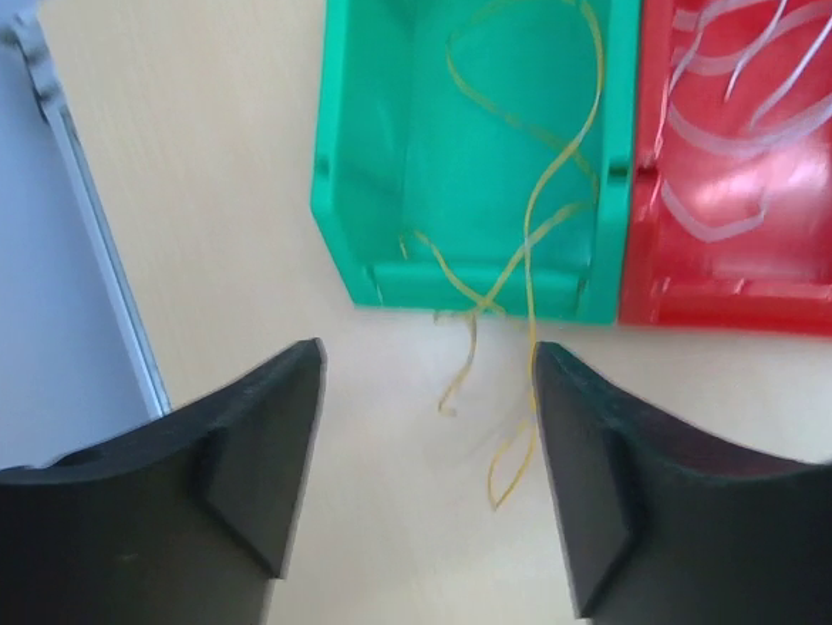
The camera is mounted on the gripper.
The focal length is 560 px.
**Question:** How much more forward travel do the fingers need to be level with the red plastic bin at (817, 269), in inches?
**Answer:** 3.0 inches

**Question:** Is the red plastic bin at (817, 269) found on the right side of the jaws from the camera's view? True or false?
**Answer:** True

